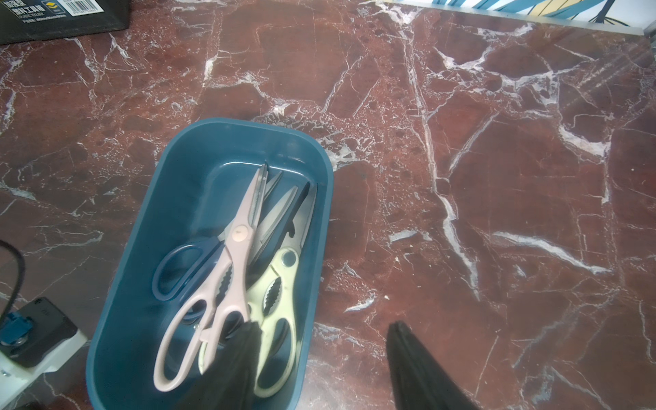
**Question:** What is the distance between the camera and the point at (279, 359)?
**Answer:** About 223 mm.

**Question:** in the picture how much farther away the point at (159, 92) is than the point at (241, 231)
**Answer:** About 82 mm.

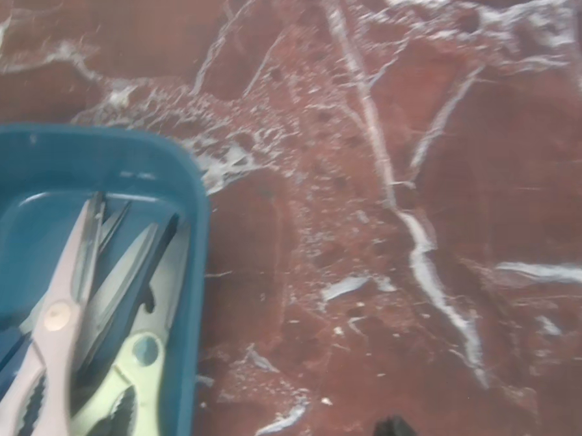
**Question:** What is the distance between the camera and the point at (47, 70)?
**Answer:** About 334 mm.

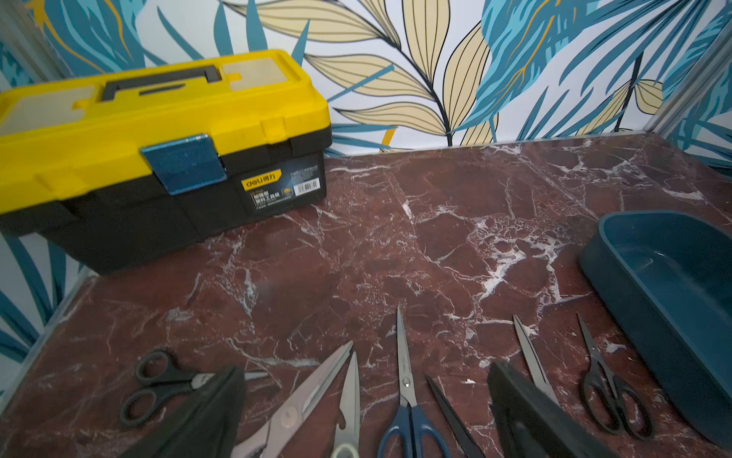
**Question:** What is the distance between the camera and the point at (107, 41)?
**Answer:** About 372 mm.

